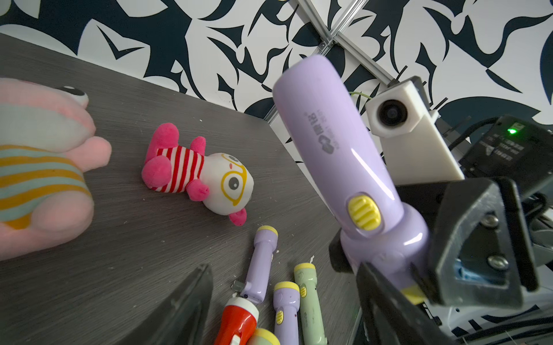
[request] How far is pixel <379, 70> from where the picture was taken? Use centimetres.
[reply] 70.6 cm
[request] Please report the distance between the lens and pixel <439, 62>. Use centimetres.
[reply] 63.4 cm
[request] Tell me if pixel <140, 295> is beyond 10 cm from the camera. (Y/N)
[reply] Y
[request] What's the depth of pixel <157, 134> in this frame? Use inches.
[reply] 12.2 in
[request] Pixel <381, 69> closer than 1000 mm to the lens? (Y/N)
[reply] Y
